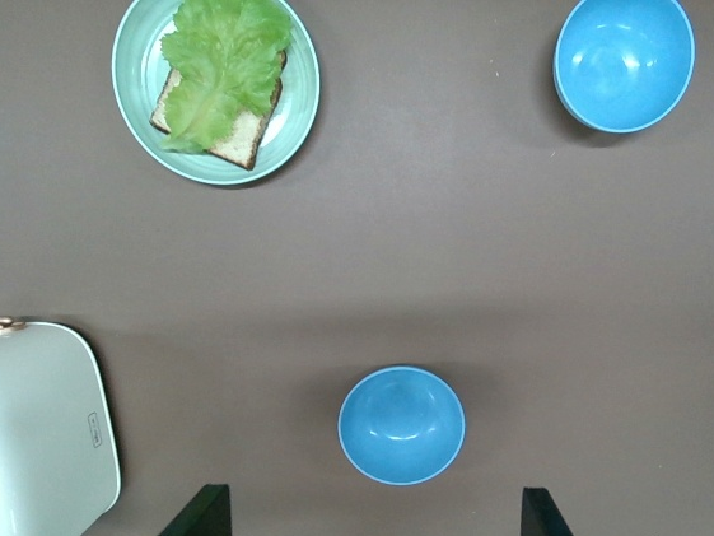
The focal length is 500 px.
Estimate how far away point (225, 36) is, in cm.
46.8
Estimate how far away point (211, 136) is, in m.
0.487
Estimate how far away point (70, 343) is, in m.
0.520
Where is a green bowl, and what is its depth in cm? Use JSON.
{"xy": [141, 69], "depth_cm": 48.6}
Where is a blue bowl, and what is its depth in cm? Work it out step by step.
Location: (625, 51)
Edges: (554, 66), (693, 66)
Apparent size = 693 - 554 = 139 px
Real size ≈ 13.0 cm
Distance = focal length * real size / apparent size = 500 * 13.0 / 139 = 46.8 cm
